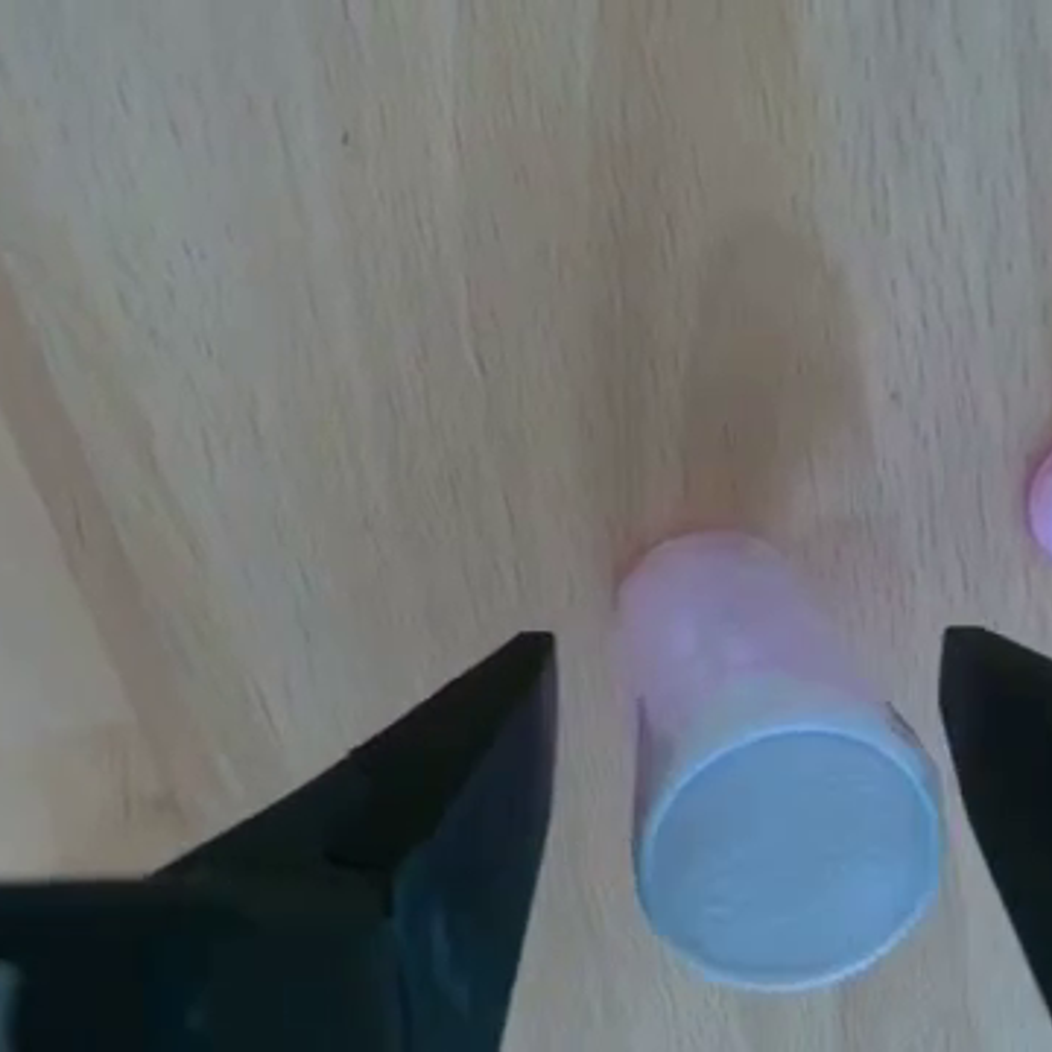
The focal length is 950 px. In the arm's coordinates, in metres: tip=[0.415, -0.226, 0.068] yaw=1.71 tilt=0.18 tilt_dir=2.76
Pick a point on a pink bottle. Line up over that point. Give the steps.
Pink bottle: at (752, 743)
Going straight down, the gripper lands at: (746, 676)
Offset right in the picture ≈ -0.006 m
Offset up in the picture ≈ 0.007 m, after correcting for the viewing angle (in raw pixels, the point is below the landing spot)
Picture right, in the arm's axes = (cos(yaw), sin(yaw)) = (cos(1.71), sin(1.71)) = (-0.139, 0.990)
Picture up, in the arm's axes = (-sin(yaw), cos(yaw)) = (-0.990, -0.139)
Move = offset right · picture right + offset up · picture up = -0.006 · (-0.139, 0.990) + 0.007 · (-0.990, -0.139) = (-0.006, -0.007) m
New position = tip + move = (0.415, -0.226) + (-0.006, -0.007) = (0.409, -0.233) m
Length of the move = √((-0.006)² + (-0.007)²) = 0.009 m
Already lined up (within 0.02 m)? 0.009 < 0.02, so yes
